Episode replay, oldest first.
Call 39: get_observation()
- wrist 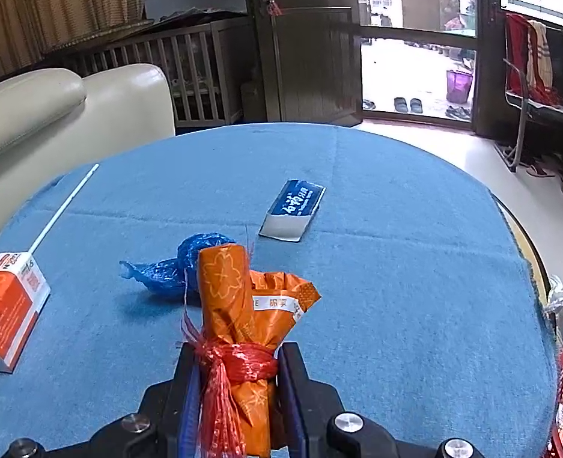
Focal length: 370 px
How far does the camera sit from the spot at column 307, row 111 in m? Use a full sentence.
In camera coordinates, the spot at column 307, row 111 has a depth of 2.23m.
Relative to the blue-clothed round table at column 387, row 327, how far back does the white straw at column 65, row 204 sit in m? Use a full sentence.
Relative to the blue-clothed round table at column 387, row 327, the white straw at column 65, row 204 is further back by 0.26m.
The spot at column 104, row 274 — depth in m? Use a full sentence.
Along the camera's viewing axis, the spot at column 104, row 274 is 0.42m out.
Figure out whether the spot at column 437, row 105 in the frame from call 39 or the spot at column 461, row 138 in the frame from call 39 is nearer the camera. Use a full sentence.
Of the spot at column 461, row 138 in the frame from call 39 and the spot at column 437, row 105 in the frame from call 39, the camera is closer to the spot at column 461, row 138 in the frame from call 39.
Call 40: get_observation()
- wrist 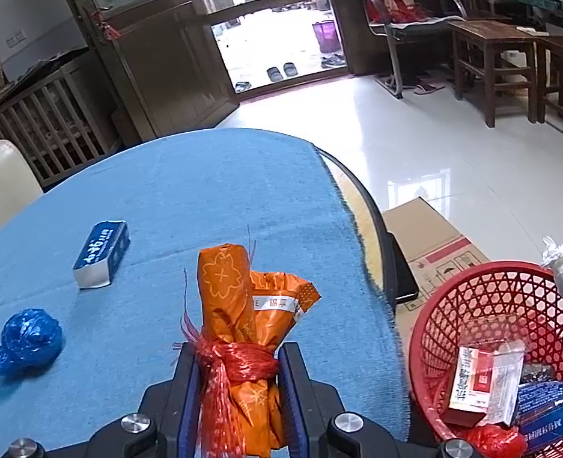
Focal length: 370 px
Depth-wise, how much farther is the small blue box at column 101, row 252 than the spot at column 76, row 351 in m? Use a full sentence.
Relative to the spot at column 76, row 351, the small blue box at column 101, row 252 is further back by 0.07m.
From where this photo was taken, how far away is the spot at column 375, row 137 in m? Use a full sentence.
Seen from the camera, the spot at column 375, row 137 lies at a depth of 1.83m.
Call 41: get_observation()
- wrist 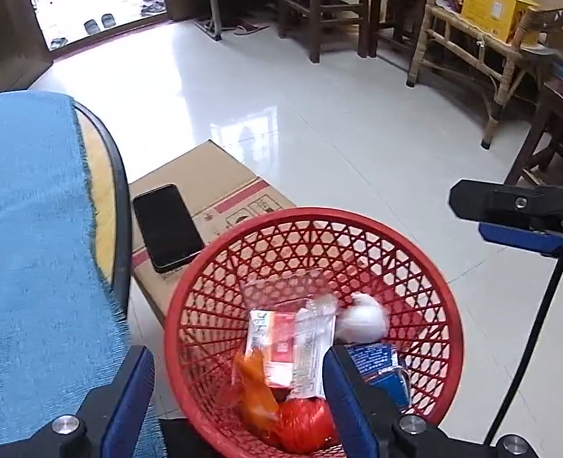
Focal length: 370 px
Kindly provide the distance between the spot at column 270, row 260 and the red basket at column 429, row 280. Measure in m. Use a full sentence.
Taking depth into account, the spot at column 270, row 260 and the red basket at column 429, row 280 are 0.16m apart.
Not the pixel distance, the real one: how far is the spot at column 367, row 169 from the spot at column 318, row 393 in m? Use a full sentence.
distance from the spot at column 367, row 169 to the spot at column 318, row 393 is roughly 1.00m
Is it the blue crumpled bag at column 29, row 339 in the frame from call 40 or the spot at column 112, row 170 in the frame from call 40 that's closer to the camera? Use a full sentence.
In the comparison between the blue crumpled bag at column 29, row 339 in the frame from call 40 and the spot at column 112, row 170 in the frame from call 40, the closer to the camera is the blue crumpled bag at column 29, row 339 in the frame from call 40.
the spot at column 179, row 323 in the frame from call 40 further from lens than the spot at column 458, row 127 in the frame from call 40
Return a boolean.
False
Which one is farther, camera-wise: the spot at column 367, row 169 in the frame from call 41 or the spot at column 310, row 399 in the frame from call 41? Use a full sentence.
Given the spot at column 367, row 169 in the frame from call 41 and the spot at column 310, row 399 in the frame from call 41, the farther one from the lens is the spot at column 367, row 169 in the frame from call 41.
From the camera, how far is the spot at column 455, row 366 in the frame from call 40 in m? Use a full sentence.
From where the picture was taken, the spot at column 455, row 366 in the frame from call 40 is about 0.38m away.
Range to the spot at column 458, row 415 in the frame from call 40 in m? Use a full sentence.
The camera's distance to the spot at column 458, row 415 in the frame from call 40 comes out to 0.34m.
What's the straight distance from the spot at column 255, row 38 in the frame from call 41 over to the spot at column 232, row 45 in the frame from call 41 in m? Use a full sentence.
In the real scene, the spot at column 255, row 38 in the frame from call 41 and the spot at column 232, row 45 in the frame from call 41 are separated by 0.15m, point to point.
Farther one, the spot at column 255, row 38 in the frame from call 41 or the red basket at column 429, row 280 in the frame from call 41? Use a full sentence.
Comparing the spot at column 255, row 38 in the frame from call 41 with the red basket at column 429, row 280 in the frame from call 41, the object at greater depth is the spot at column 255, row 38 in the frame from call 41.
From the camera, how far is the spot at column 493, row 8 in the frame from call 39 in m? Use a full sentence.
The distance between the lens and the spot at column 493, row 8 in the frame from call 39 is 1.91m.
